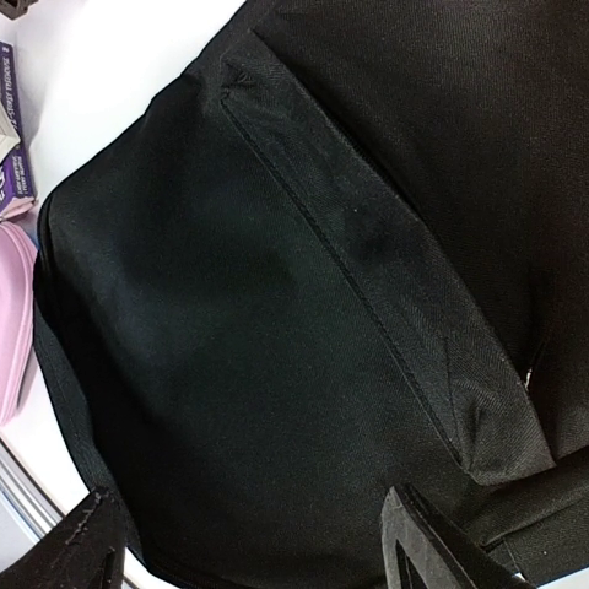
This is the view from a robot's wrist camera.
Relative to the purple book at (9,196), the gripper is on the right.
Gripper direction (vertical, image) to get away from the purple book: down.
